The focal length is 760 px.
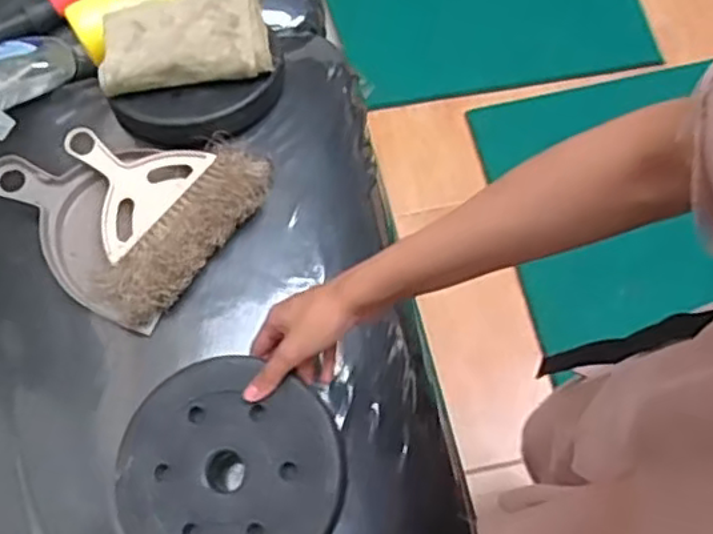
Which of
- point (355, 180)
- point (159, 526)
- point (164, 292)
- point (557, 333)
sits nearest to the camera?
point (159, 526)

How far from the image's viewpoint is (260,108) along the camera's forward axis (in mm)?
715

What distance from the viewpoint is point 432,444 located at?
0.704 meters

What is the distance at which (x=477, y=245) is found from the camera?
0.471 metres

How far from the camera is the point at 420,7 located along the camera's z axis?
7.253 feet

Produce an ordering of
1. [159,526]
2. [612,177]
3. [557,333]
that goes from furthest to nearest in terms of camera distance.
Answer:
1. [557,333]
2. [159,526]
3. [612,177]

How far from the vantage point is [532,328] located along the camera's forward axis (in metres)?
1.353

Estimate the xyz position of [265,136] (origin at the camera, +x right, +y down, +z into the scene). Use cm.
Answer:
(-8.7, -12.5, 73.0)

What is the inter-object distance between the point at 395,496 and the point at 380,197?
0.291 m

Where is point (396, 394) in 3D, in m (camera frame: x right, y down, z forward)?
(0.036, 0.117, 0.695)

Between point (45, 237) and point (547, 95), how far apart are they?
3.633 feet

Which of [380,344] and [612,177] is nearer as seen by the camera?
[612,177]

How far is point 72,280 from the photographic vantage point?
0.658 meters

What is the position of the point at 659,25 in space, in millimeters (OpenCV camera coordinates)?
(645, -515, 1639)

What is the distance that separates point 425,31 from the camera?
223.5cm

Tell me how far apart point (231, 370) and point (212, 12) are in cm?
33.3

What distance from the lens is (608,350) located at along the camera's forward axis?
24.22 inches

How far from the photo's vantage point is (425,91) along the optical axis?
2336mm

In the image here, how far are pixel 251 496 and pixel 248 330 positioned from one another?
0.547ft

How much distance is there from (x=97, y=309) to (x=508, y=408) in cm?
86.9

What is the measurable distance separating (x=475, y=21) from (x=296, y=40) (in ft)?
4.978

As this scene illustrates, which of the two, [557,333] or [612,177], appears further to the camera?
[557,333]

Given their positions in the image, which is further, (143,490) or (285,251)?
(285,251)
